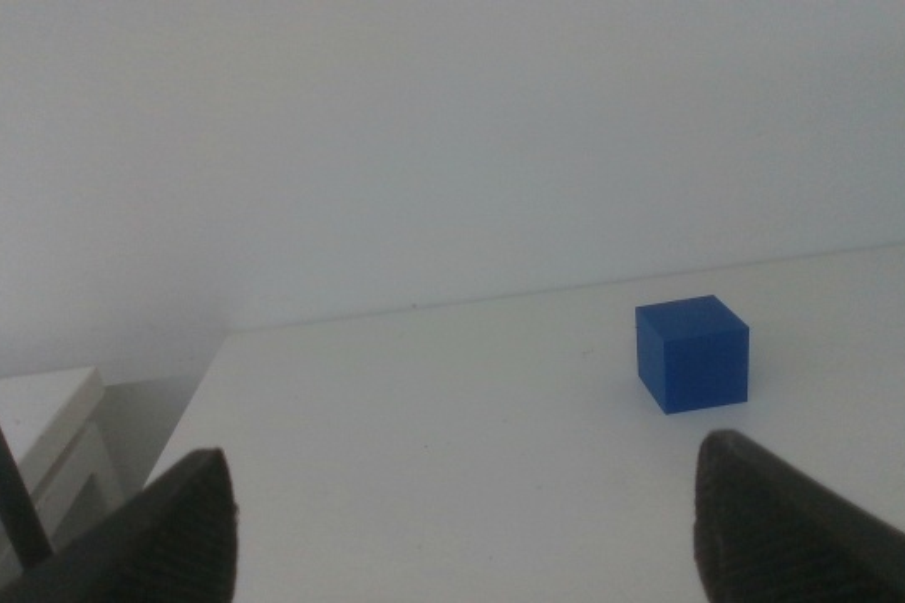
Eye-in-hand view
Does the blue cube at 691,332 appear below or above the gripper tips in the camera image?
above

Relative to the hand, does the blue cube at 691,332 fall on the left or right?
right

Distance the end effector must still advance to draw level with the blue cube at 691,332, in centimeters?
29.0

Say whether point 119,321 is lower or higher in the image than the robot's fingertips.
higher

